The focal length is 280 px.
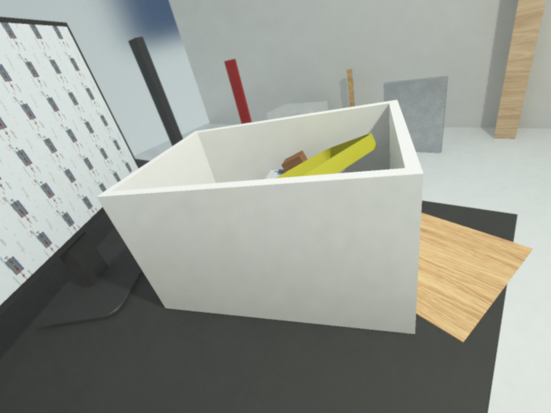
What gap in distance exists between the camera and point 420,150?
2.359 m

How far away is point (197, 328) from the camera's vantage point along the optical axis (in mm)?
425

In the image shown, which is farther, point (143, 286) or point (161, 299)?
point (143, 286)

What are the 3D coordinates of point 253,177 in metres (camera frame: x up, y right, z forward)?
(0.061, -0.045, 0.579)

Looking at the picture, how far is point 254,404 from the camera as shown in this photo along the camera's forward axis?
0.319m

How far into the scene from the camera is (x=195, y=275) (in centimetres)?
40.0

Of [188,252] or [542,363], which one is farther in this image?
[542,363]

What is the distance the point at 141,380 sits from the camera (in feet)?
1.223

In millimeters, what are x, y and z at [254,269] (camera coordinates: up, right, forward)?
(-80, -27, 358)

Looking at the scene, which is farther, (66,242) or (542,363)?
(542,363)

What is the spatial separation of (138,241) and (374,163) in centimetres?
40.2

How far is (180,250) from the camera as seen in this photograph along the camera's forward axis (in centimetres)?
37.8

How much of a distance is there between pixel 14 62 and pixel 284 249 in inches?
21.64

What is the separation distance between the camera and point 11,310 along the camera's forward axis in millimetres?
562

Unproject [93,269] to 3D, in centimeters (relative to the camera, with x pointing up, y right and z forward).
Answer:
(-12.5, -36.5, 56.1)

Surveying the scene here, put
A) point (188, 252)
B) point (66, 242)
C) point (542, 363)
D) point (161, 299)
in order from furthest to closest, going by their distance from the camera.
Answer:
point (542, 363), point (66, 242), point (161, 299), point (188, 252)

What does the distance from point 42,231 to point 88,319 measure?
16.6cm

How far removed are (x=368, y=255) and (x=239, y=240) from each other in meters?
0.149

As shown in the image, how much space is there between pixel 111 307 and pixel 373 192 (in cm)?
48.3

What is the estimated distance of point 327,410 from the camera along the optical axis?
29.8cm

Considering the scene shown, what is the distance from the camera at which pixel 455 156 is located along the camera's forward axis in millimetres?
2175

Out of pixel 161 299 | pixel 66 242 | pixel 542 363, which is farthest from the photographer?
pixel 542 363

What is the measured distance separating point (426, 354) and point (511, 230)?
0.915 ft
